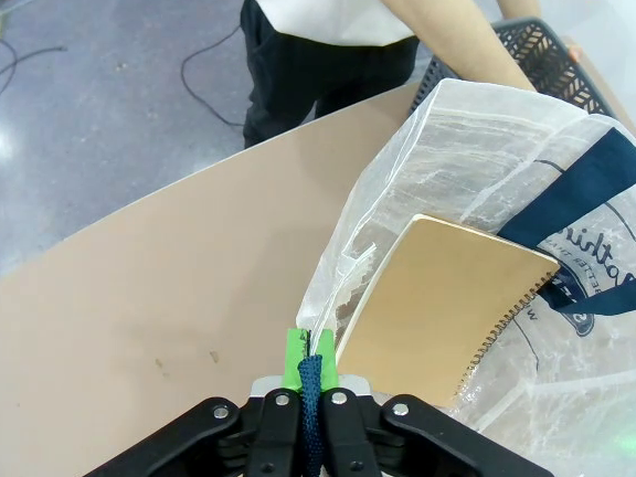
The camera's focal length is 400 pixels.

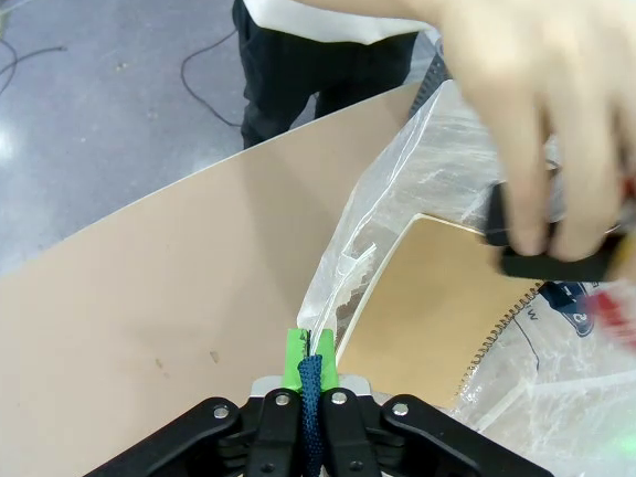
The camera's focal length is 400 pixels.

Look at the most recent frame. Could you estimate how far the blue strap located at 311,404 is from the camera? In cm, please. 11.6
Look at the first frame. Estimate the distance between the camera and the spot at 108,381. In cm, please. 36.2
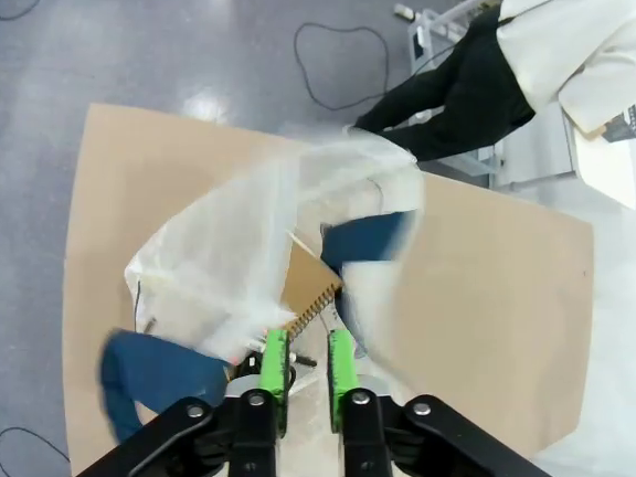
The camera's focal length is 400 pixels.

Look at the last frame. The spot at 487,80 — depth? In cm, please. 92.9
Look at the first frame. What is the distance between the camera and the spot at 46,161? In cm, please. 128.5
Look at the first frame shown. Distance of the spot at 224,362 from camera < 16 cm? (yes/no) no
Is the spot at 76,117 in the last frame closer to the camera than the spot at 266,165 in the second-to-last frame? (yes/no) no
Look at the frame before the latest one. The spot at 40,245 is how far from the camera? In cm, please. 120.7
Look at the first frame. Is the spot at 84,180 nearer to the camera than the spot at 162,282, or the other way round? spot at 162,282
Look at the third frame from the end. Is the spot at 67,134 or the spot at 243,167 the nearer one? spot at 243,167
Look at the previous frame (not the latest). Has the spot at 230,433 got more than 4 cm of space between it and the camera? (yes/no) yes
